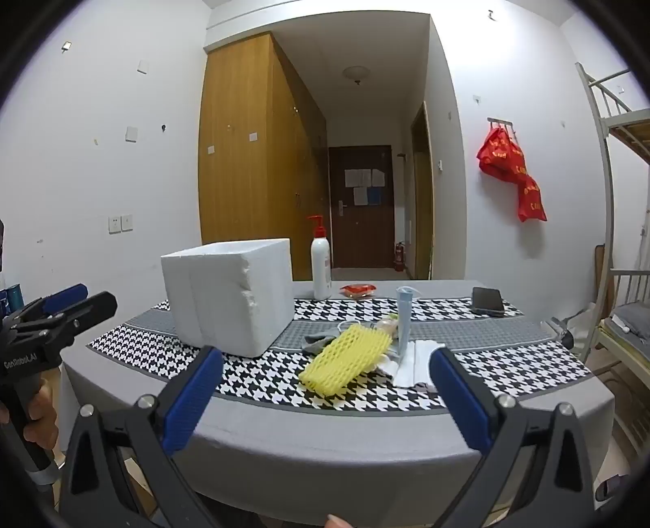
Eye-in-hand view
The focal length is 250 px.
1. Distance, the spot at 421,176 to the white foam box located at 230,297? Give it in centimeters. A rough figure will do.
About 290 centimeters.
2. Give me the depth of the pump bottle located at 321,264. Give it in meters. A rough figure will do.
About 0.58 meters.
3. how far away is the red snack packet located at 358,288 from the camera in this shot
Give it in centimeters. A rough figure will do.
About 60 centimeters.
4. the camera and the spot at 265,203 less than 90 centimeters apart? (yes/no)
No.
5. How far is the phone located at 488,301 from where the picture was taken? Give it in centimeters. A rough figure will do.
About 48 centimeters.
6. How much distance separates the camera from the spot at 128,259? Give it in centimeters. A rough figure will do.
About 106 centimeters.
